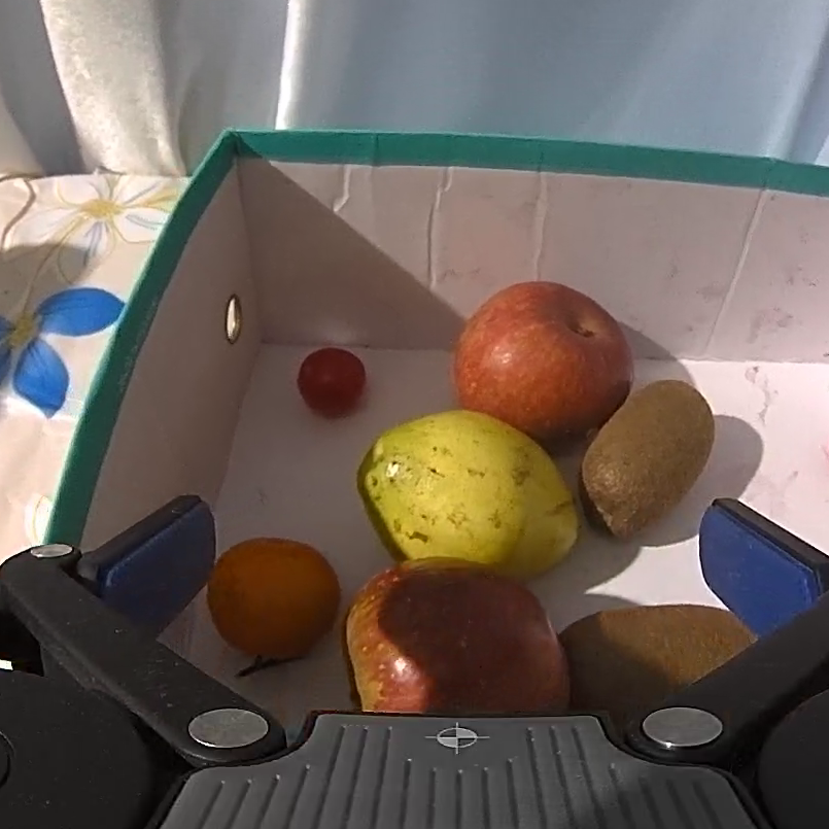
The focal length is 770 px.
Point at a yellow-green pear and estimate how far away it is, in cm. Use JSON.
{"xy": [468, 484], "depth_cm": 22.2}
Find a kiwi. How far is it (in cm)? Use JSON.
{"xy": [658, 652], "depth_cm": 20.1}
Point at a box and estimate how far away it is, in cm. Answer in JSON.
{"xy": [669, 166], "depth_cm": 27.5}
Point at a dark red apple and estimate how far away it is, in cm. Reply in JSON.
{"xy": [453, 637], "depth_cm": 17.2}
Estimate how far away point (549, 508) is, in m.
0.24
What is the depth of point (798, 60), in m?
0.41
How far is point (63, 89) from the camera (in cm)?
40.1
